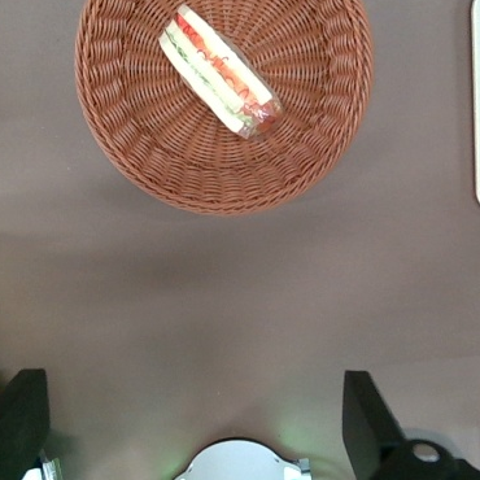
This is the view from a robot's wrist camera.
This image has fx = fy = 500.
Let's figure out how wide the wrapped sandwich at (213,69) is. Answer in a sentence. The real width of the wrapped sandwich at (213,69) is roughly 52 millimetres.
